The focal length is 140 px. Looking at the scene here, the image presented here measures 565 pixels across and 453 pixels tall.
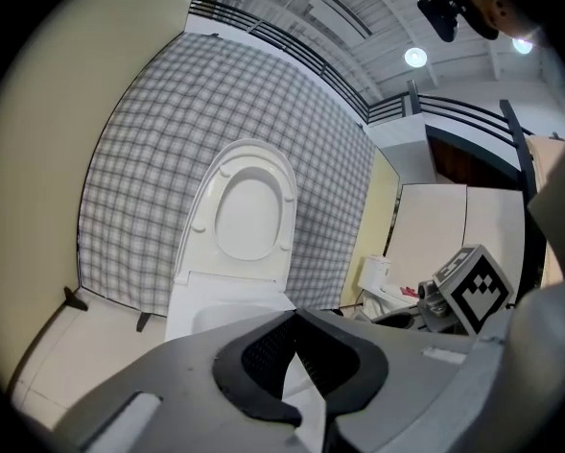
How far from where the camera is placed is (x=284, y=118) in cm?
74.6

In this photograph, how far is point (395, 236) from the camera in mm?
1562

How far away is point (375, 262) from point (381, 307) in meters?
0.428

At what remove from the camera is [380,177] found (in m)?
1.312

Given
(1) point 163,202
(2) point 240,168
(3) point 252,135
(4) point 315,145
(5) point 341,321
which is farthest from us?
(4) point 315,145

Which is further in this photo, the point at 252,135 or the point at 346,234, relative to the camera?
the point at 346,234

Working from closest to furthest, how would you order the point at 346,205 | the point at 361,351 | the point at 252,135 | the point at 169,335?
1. the point at 361,351
2. the point at 169,335
3. the point at 252,135
4. the point at 346,205

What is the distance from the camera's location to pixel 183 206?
59.1cm

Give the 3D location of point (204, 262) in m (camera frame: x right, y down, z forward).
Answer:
(-0.232, 0.106, 0.395)

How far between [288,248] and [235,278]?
216 mm

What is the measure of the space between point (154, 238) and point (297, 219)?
2.526ft

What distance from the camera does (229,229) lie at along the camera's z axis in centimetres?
47.7

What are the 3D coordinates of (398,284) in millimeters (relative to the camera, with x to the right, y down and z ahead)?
(1367, 675, 1345)

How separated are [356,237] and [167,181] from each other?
1410 millimetres

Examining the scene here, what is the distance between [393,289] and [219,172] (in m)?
1.444

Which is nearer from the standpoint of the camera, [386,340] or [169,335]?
[386,340]

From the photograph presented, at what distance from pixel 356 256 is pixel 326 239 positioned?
1.585ft

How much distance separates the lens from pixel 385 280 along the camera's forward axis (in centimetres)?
111.9

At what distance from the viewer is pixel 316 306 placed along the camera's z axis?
1.091m

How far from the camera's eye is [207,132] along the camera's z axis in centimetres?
59.6

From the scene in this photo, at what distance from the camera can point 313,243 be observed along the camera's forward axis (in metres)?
0.971

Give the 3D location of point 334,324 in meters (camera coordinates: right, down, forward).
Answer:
(0.031, 0.059, 0.073)

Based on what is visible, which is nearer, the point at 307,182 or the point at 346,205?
the point at 307,182
